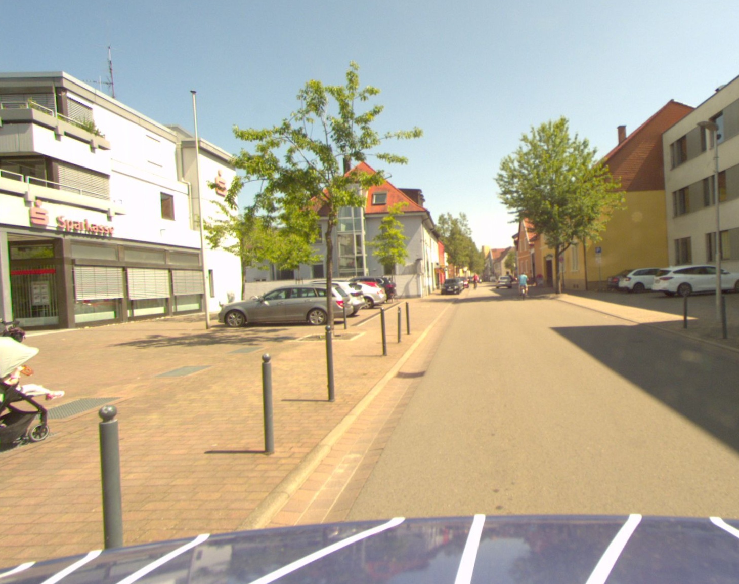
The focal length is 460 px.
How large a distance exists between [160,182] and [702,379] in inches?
1001

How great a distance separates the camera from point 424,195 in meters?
45.6

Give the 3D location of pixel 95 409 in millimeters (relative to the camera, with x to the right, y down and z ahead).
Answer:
(-3564, 1609, 7491)

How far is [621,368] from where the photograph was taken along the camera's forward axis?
23.0ft

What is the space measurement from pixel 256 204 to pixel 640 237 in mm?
26762

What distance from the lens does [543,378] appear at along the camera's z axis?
22.7ft

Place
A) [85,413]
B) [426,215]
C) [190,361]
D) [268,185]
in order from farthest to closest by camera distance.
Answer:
[426,215]
[268,185]
[190,361]
[85,413]

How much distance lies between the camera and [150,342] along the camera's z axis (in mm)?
15283

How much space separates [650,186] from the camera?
28701 mm

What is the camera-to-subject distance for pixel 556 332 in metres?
11.7

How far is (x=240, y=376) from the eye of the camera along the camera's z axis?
9.29 metres

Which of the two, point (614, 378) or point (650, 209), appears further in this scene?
point (650, 209)

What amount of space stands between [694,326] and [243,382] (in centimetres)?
1084

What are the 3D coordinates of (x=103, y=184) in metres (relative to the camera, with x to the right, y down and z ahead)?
(-10.33, -4.41, 22.13)

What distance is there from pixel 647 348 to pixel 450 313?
1297cm

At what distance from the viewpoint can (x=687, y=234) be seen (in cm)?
2562

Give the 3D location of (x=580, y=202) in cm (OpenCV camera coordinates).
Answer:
(1264, -532, 2512)

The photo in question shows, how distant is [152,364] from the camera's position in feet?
37.4

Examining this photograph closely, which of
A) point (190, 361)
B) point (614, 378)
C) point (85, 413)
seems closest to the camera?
point (614, 378)

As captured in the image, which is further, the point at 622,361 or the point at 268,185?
the point at 268,185

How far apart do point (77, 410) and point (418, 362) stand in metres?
5.45

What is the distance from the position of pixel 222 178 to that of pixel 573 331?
80.1 feet

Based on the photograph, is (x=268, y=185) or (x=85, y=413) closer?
(x=85, y=413)
